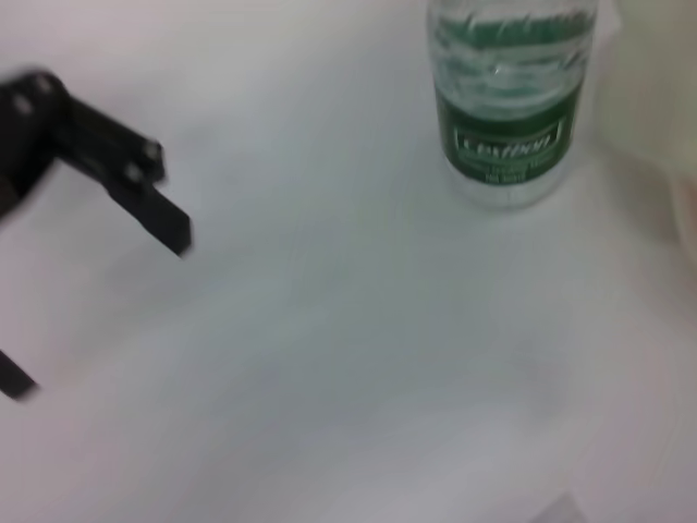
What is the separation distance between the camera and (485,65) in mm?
229

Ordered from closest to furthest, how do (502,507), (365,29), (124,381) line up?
(502,507) → (124,381) → (365,29)

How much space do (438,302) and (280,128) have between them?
0.136 m

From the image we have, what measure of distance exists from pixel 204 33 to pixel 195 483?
26.4 centimetres

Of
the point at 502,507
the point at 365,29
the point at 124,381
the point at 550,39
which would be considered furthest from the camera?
the point at 365,29

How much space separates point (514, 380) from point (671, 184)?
0.116 m

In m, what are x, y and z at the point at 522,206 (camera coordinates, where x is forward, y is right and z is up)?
(0.318, 0.080, 0.027)

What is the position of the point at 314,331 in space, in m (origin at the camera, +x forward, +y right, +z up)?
(0.313, -0.020, -0.033)

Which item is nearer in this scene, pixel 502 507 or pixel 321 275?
pixel 502 507

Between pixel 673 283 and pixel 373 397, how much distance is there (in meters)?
0.141

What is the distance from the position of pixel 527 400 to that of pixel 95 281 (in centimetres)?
22.5

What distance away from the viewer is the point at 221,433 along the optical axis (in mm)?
302

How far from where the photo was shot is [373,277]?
1.047ft

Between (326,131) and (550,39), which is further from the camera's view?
(326,131)

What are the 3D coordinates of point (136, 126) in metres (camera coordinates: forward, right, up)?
(0.386, -0.127, 0.079)

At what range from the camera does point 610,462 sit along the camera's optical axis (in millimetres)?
267

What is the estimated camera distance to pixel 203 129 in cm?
37.6

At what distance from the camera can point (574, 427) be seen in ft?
0.902

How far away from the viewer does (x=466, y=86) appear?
0.795 feet

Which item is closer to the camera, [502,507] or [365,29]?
[502,507]

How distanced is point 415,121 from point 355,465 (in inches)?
7.01

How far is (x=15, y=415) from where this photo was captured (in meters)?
0.324

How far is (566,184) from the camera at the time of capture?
31.9cm
